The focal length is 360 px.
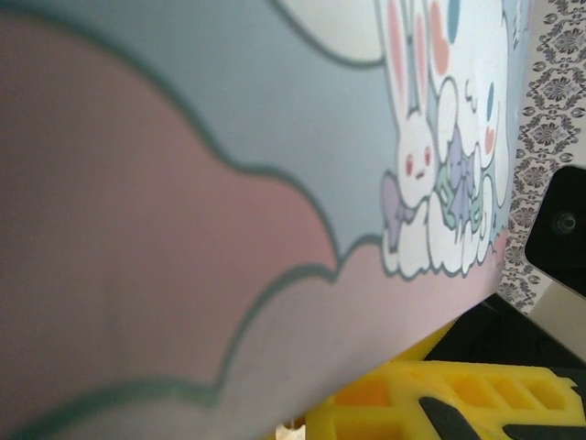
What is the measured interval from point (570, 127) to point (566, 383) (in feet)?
1.708

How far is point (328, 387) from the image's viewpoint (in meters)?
0.065

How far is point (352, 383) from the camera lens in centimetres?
7.0

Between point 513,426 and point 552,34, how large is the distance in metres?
0.584

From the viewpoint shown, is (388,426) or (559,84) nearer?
(388,426)

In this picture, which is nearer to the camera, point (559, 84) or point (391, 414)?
point (391, 414)

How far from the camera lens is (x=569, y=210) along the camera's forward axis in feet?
0.430

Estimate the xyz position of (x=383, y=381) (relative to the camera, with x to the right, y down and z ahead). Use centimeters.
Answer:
(1.8, 3.0, 6.8)

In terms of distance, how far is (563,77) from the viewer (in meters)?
0.478

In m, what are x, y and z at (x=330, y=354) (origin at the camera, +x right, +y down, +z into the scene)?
(0.007, 0.022, 0.061)

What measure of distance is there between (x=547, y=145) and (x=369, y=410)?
1.903 feet

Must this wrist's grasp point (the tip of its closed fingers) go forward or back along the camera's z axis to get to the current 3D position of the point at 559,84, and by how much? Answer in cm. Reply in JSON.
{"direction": "forward", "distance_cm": 38.8}

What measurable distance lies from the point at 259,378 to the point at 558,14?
0.632 meters

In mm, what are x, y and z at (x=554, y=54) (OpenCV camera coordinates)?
(361, -227, 481)

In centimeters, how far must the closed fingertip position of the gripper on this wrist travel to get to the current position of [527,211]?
55.9

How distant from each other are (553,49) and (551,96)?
0.062 metres

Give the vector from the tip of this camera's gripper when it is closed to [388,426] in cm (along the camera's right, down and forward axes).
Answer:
(1.6, -0.1, -3.5)

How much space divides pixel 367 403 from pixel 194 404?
0.114ft

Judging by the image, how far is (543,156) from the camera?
0.503 metres

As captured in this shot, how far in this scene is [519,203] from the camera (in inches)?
20.81

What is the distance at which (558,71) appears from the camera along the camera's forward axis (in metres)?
0.481

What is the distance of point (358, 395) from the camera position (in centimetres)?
6.5

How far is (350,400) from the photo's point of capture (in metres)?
0.064
